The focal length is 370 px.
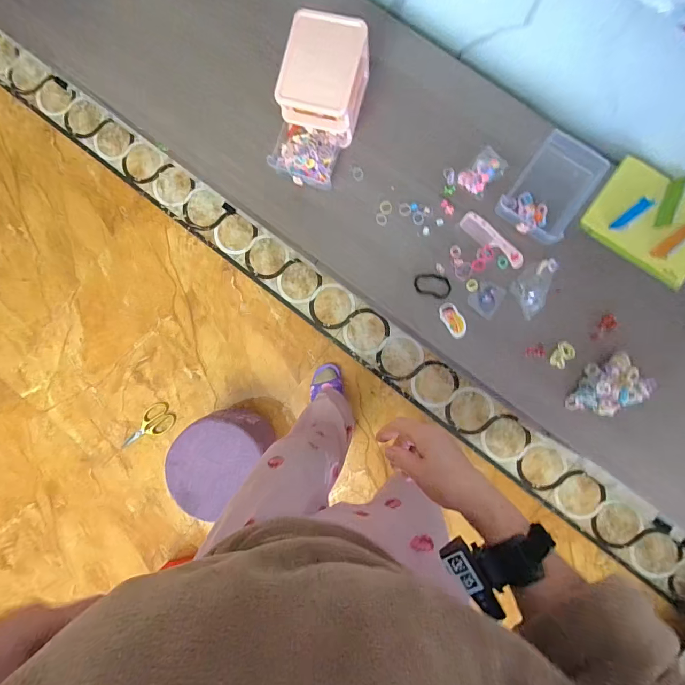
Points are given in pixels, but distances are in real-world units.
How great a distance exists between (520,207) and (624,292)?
9.60 inches

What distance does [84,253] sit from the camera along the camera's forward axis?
1280 millimetres

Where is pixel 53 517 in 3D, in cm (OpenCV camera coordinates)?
(-98.2, 59.5, 126.8)

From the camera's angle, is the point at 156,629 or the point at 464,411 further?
the point at 464,411

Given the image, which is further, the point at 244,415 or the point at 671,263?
the point at 244,415

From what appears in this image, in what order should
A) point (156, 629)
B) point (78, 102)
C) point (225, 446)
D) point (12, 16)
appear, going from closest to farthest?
point (156, 629)
point (225, 446)
point (12, 16)
point (78, 102)

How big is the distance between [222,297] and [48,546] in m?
1.03

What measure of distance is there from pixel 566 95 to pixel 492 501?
0.77 m

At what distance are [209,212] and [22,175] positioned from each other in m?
0.70

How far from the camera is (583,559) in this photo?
1115 mm

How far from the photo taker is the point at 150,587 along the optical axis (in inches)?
8.77

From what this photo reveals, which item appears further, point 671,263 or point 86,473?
point 86,473

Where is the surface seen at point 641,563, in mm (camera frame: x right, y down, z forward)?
(898, 665, 1119)

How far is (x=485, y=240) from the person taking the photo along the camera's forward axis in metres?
0.70

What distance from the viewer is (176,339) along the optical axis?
4.069 feet

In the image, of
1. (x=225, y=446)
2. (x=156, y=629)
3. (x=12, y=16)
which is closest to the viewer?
(x=156, y=629)

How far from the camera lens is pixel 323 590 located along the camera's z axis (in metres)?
0.22

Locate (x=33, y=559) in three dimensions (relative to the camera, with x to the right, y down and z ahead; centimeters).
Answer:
(-103.7, 73.0, 125.2)

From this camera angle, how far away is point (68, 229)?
128.6 cm

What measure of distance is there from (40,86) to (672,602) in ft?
8.76

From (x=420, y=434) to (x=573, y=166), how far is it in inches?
23.14

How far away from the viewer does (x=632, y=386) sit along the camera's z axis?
2.144ft

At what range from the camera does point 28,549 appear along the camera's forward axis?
125.1 centimetres
